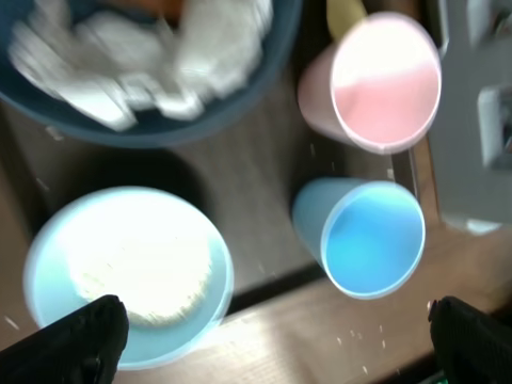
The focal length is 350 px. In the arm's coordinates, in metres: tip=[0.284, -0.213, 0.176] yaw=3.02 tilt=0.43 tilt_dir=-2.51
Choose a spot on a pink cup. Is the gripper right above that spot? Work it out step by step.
Pink cup: at (371, 80)
Going straight down, the gripper lands at: (199, 198)
Gap right in the picture ~ 0.123 m
Gap up in the picture ~ 0.089 m
Picture right, in the arm's axes = (cos(yaw), sin(yaw)) = (cos(3.02), sin(3.02)) = (-0.993, 0.121)
Picture up, in the arm's axes = (-sin(yaw), cos(yaw)) = (-0.121, -0.993)
Move = gap right * picture right + gap up * picture up = 0.123 * (-0.993, 0.121) + 0.089 * (-0.121, -0.993) = (-0.133, -0.073) m
New position = tip + move = (0.284, -0.213) + (-0.133, -0.073) = (0.151, -0.286) m
Distance to move = sqrt((-0.133)**2 + (-0.073)**2) = 0.152 m
Lined up (within 0.02 m)? 0.152 >= 0.02, so no
